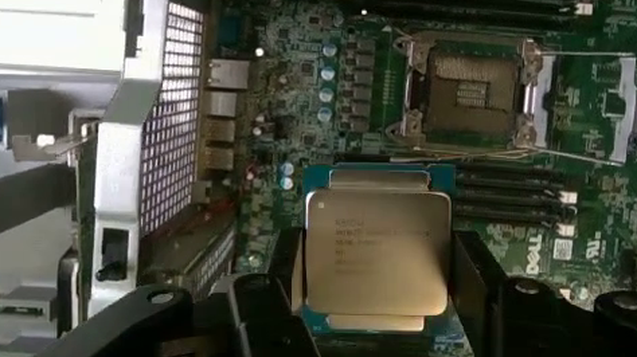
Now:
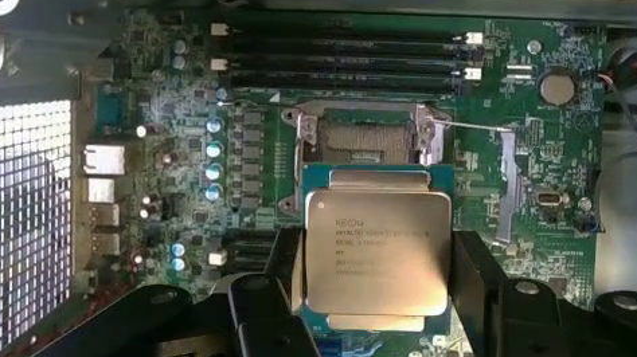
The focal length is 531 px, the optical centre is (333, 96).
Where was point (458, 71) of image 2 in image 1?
[567, 8]
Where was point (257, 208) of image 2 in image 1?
[364, 133]
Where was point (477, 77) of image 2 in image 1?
[589, 12]
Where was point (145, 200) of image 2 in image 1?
[259, 119]
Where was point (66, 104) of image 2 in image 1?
[201, 16]
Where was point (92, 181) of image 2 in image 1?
[214, 94]
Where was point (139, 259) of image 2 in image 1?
[250, 176]
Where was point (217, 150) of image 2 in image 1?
[331, 74]
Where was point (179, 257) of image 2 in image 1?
[288, 175]
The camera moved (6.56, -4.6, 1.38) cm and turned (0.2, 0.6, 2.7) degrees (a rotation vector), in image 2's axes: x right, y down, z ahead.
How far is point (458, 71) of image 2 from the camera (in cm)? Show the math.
Match in image 1: (567, 8)
Lens distortion: small
Corrected for the turn = (567, 8) rotated by (-0.2, -0.6, -2.7) degrees = (556, 0)
Shift in x = 556 − 458 = 98 px
Pixels from centre = 556 − 333 = 223 px
Depth = (focal length × move right − pixels from centre × move ahead) / shift = (531 × 6.56 − 223 × 1.38) / 98 = (3483.36 − 307.74) / 98 = 3175.62 / 98 = 32.4 cm
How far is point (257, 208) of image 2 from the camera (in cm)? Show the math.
Match in image 1: (364, 133)
Lens distortion: small
Corrected for the turn = (364, 133) rotated by (-0.2, -0.6, -2.7) degrees = (360, 133)
Shift in x = 360 − 257 = 103 px
Pixels from centre = 360 − 333 = 27 px
Depth = (focal length × move right − pixels from centre × move ahead) / shift = (531 × 6.56 − 27 × 1.38) / 103 = (3483.36 − 37.26) / 103 = 3446.1 / 103 = 33.5 cm
